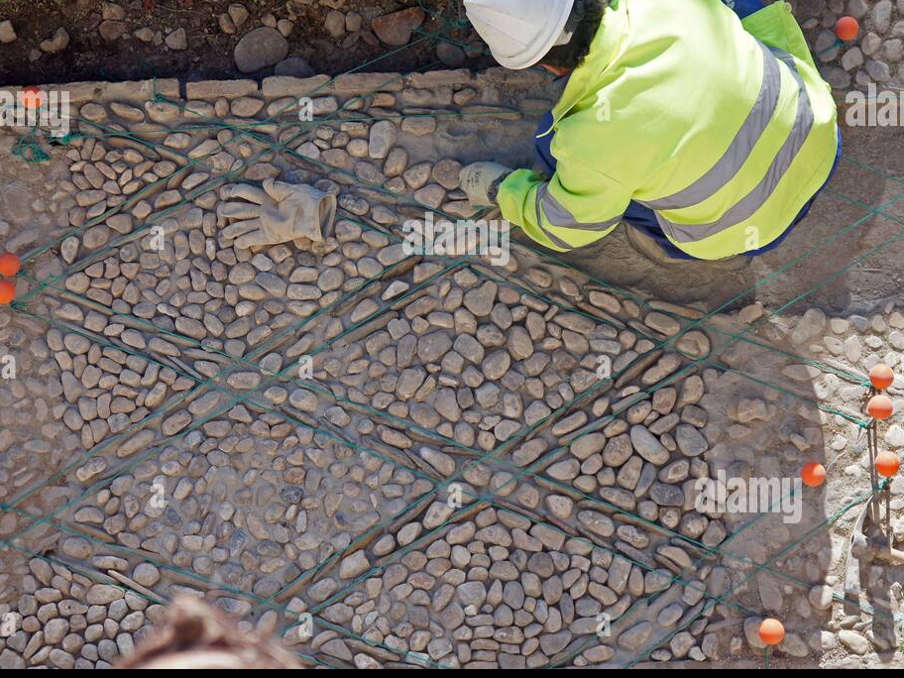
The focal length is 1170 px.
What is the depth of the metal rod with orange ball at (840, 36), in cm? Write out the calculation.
Edges: (816, 54), (858, 22)
Real size ≈ 23.2 cm
Size in the image = √((858 - 816)² + (54 - 22)²) = 53 px
Depth = focal length × real size / size in the image = 1170 × 23.2 / 53 = 512.2 cm
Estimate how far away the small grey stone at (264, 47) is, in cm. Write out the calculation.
Edges: (233, 50), (289, 49)
Real size ≈ 25.5 cm
Size in the image = √((289 - 233)² + (50 - 49)²) = 56 px
Depth = focal length × real size / size in the image = 1170 × 25.5 / 56 = 532.8 cm
